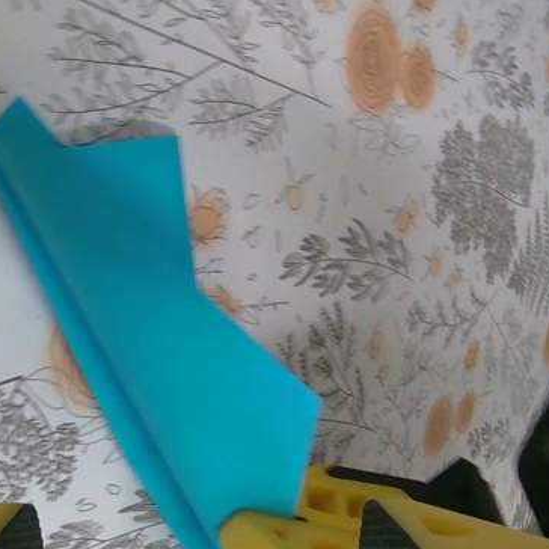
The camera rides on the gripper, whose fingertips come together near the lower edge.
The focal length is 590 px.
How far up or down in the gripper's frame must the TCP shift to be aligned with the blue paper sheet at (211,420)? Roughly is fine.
Down: 3 cm.
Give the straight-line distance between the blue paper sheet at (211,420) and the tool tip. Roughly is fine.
7 cm.
